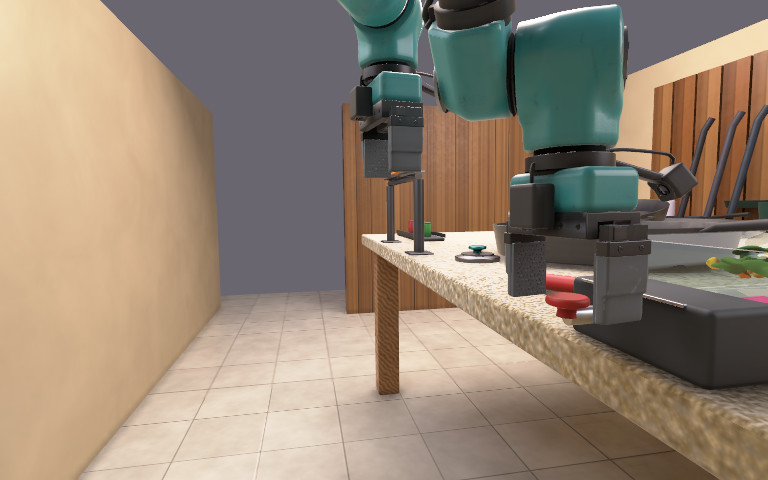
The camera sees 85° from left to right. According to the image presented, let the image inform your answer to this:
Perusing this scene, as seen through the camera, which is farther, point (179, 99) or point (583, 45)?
point (179, 99)

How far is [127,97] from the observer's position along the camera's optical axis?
73.86 inches

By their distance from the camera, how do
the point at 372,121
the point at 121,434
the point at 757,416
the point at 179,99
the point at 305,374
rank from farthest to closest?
1. the point at 179,99
2. the point at 305,374
3. the point at 121,434
4. the point at 372,121
5. the point at 757,416

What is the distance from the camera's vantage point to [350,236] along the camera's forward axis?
342.2cm

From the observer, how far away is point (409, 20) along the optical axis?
48.9cm

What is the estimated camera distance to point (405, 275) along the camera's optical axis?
11.593 feet

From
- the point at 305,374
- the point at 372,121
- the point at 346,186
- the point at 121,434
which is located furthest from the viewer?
the point at 346,186

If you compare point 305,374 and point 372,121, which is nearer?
point 372,121

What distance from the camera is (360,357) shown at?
2.474 metres

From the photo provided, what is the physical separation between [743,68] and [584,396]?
6.846 ft

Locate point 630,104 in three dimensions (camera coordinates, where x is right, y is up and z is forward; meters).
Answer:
(1.960, 1.077, 3.347)

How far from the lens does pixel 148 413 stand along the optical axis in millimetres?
1831

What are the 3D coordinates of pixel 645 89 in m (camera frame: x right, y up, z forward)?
(1.986, 1.143, 3.197)

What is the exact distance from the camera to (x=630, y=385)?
14.01 inches

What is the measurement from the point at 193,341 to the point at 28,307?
1.733 m

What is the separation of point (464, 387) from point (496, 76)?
193.8cm

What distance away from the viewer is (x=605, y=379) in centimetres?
38.6

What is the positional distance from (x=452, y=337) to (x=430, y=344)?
21.2 centimetres

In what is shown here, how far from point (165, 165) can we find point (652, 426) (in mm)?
2554

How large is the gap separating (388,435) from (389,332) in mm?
460

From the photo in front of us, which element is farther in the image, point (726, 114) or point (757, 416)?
point (726, 114)

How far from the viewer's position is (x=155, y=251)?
7.123 feet

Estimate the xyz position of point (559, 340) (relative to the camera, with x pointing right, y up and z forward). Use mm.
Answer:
(190, -109, 455)
